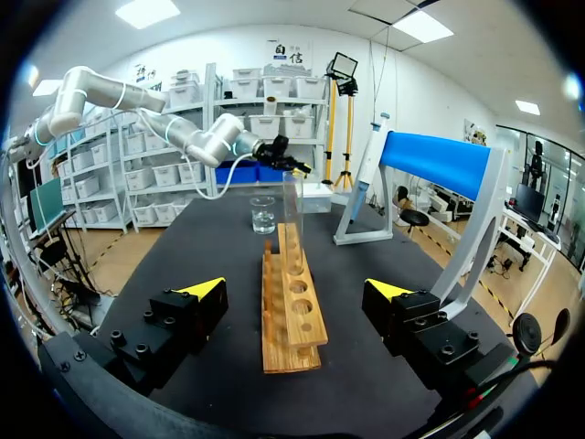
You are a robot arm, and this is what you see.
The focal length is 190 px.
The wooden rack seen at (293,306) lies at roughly 184 millimeters from the camera.
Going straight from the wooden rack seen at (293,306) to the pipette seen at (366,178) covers 266 millimeters.
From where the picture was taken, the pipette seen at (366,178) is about 345 millimeters away.
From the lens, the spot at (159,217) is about 1841 millimeters away.
